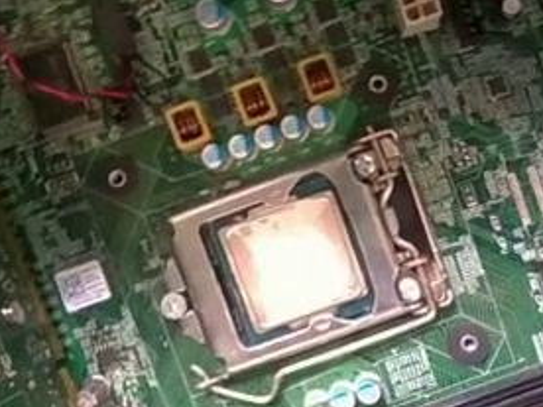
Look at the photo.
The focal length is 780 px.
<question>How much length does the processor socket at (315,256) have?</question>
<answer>about 7.4 cm</answer>
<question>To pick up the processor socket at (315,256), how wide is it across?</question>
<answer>about 4.7 cm</answer>
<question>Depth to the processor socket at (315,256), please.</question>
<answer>about 20.9 cm</answer>
